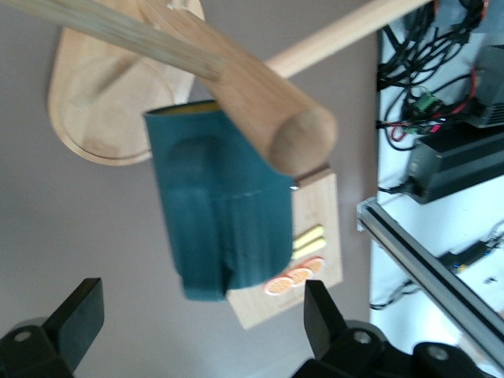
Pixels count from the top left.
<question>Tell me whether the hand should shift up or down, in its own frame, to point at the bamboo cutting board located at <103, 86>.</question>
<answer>It's up.</answer>
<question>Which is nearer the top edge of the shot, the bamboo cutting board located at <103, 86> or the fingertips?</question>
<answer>The bamboo cutting board located at <103, 86> is nearer the top of the shot than the fingertips.</answer>
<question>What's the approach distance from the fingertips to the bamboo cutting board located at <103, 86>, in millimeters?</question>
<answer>About 195 mm, forward only.</answer>
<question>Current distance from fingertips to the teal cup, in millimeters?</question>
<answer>52 mm from the fingertips.</answer>
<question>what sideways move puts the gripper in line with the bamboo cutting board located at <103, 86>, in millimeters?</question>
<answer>114 mm to the left, approximately.</answer>
